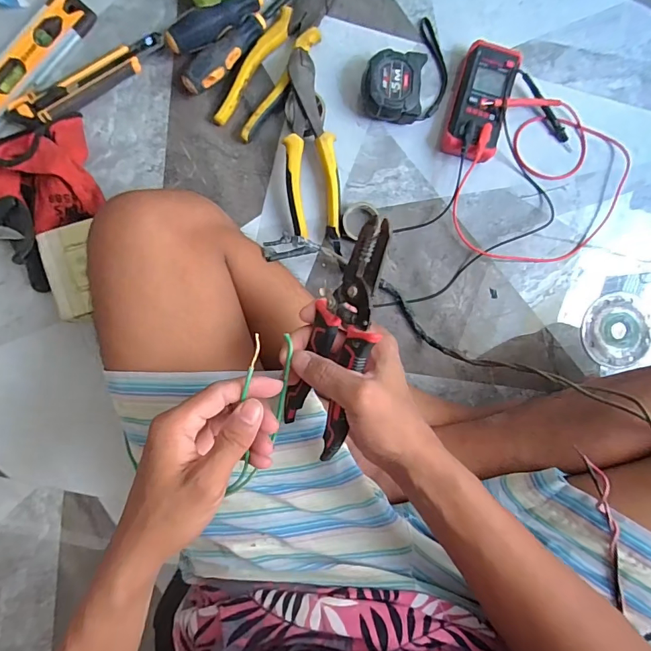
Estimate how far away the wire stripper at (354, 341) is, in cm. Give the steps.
Edges: (389, 237), (323, 442)
Real span ≈ 15.6 cm
Apparent span = √((389 - 323)² + (442 - 237)²) = 215 px
Focal length ≈ 420 px
Distance = focal length × real span / apparent span = 420 × 15.6 / 215 = 30.5 cm
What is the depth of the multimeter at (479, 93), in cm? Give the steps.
Edges: (497, 44), (465, 157)
Real span ≈ 13.2 cm
Apparent span = √((497 - 465)² + (157 - 44)²) = 117 px
Distance = focal length × real span / apparent span = 420 × 13.2 / 117 = 47.4 cm
